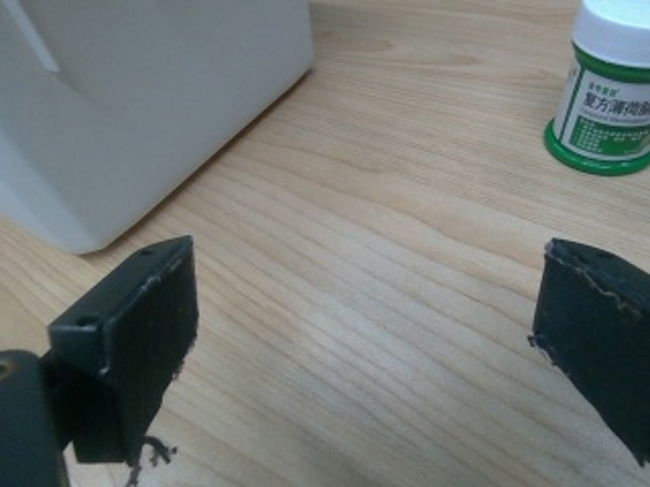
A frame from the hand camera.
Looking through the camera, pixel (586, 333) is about 7.9 centimetres away.
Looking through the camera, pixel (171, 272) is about 8.1 centimetres away.
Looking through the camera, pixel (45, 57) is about 12.0 centimetres away.
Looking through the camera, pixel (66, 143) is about 13.6 centimetres away.
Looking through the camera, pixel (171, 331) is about 8.2 centimetres away.
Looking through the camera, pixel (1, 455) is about 4.4 centimetres away.
